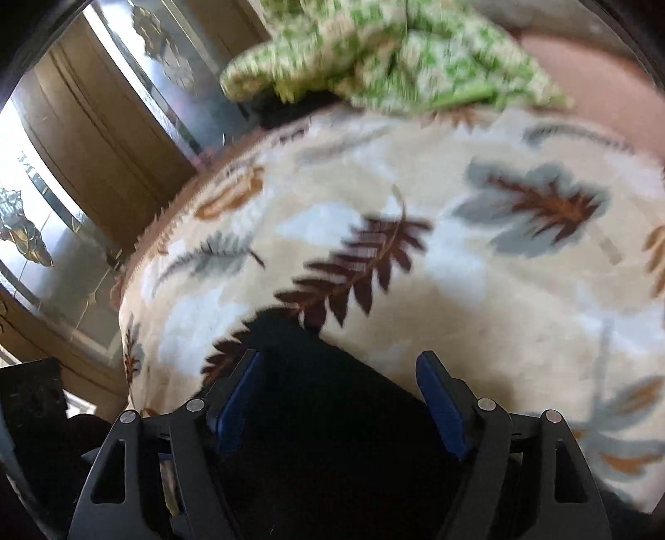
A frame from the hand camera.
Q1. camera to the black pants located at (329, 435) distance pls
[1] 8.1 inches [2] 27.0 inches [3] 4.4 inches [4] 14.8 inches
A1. [3] 4.4 inches

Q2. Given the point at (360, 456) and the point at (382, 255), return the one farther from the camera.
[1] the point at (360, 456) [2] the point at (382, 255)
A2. [2] the point at (382, 255)

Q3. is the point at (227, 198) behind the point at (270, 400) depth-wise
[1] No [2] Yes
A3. [2] Yes

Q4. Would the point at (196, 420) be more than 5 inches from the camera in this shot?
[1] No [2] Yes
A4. [1] No

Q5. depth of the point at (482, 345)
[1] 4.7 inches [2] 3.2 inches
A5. [1] 4.7 inches

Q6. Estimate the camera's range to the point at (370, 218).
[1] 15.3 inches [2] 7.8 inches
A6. [2] 7.8 inches

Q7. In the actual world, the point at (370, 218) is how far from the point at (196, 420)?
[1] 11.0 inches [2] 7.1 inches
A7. [2] 7.1 inches

